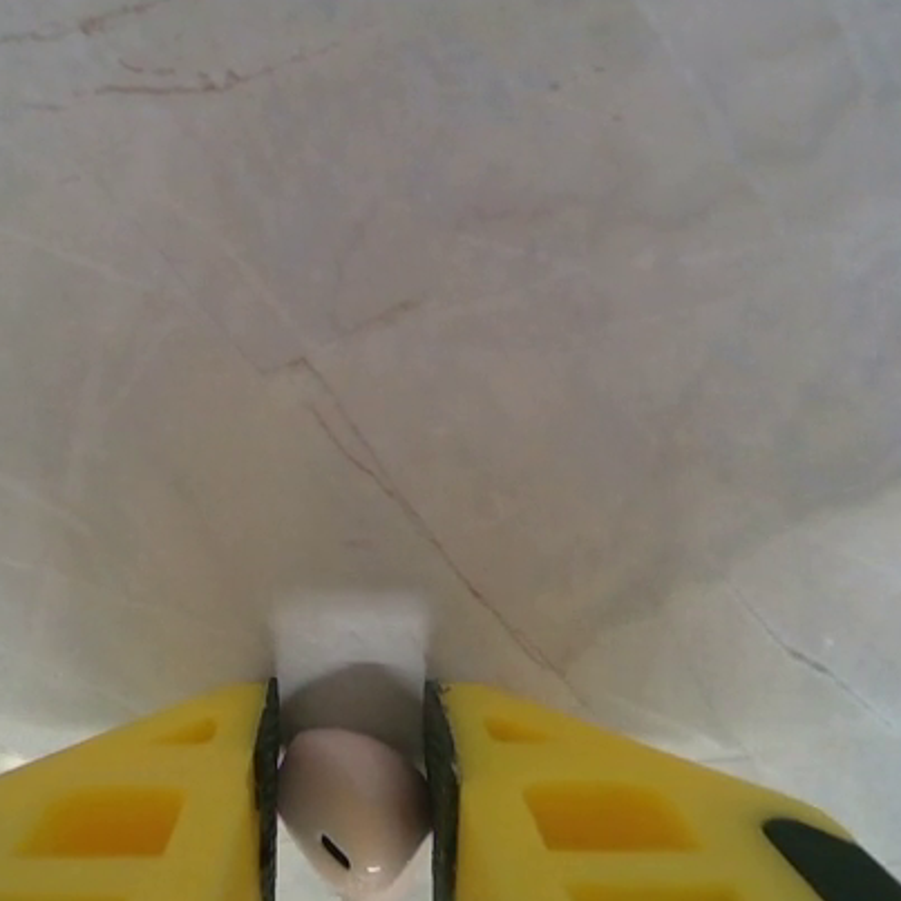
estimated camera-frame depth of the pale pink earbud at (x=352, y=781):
0.09 metres
